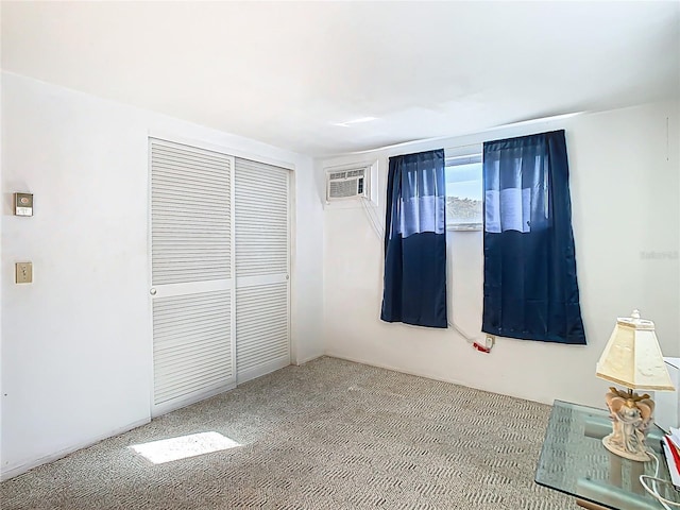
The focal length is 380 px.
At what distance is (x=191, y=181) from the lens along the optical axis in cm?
305

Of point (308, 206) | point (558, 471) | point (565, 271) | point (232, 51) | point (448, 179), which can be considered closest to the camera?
point (558, 471)

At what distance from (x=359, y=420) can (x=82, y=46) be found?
9.07ft

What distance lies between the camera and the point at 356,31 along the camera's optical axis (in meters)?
1.67

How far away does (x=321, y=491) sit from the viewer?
196cm

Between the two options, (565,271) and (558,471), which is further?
(565,271)

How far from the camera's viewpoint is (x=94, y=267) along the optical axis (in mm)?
2443

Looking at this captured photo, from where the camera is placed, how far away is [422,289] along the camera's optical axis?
3.59 meters

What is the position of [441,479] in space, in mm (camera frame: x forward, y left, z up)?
(2070, -552, -1223)

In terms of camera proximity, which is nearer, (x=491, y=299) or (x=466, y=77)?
(x=466, y=77)

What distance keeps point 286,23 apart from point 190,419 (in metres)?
2.63

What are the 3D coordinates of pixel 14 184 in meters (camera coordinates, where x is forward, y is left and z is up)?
(2.10, 1.80, 0.39)

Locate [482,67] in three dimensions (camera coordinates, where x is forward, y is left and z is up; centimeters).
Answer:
(204, -77, 100)

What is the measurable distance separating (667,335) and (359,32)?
2807mm

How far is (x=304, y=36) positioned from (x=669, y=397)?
2.36 meters

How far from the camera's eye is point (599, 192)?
2812 mm

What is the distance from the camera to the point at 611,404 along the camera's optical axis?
5.23ft

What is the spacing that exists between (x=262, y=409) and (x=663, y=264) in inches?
120

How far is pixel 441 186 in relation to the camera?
11.3ft

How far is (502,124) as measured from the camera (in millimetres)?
3064

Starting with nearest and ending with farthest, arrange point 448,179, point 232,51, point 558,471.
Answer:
point 558,471
point 232,51
point 448,179

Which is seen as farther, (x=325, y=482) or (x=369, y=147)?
(x=369, y=147)

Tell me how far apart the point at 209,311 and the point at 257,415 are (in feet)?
3.07
